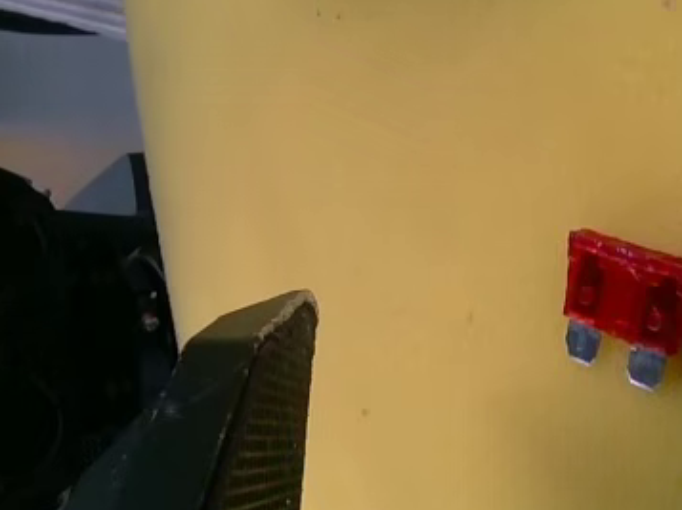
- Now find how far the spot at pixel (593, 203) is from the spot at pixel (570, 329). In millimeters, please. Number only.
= 18
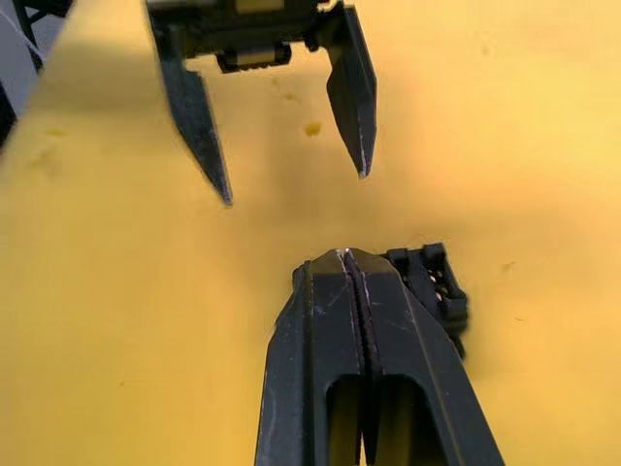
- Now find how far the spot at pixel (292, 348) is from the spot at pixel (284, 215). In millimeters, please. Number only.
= 131
